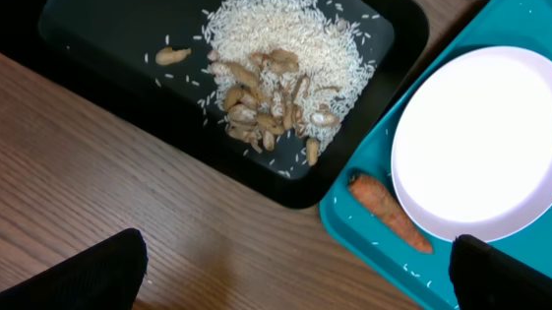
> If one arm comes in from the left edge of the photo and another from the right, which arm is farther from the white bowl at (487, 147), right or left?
left
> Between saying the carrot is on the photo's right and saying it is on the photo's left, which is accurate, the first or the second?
the first
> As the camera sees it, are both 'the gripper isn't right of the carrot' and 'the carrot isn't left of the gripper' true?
yes
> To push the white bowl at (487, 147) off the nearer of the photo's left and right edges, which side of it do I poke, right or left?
left
